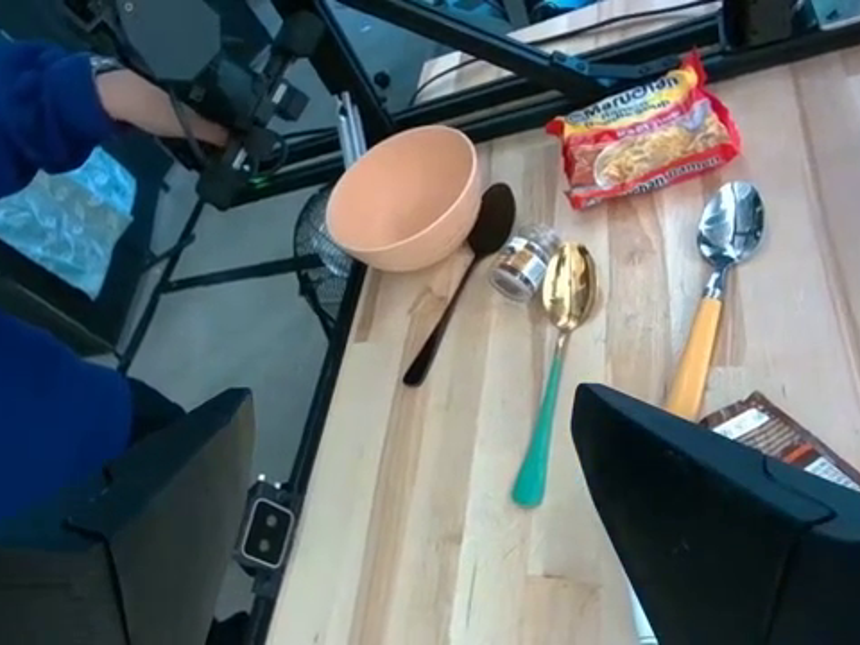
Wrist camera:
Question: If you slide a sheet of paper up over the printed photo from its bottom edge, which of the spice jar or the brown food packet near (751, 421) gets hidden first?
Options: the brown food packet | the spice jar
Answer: the brown food packet

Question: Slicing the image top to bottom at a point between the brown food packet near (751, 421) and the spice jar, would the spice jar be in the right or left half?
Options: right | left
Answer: left

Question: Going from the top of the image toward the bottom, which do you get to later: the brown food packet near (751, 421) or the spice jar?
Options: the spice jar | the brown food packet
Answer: the brown food packet

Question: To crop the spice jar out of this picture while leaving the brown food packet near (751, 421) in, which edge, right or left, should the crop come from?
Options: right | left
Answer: left

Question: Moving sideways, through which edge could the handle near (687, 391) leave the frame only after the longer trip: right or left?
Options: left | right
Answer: left

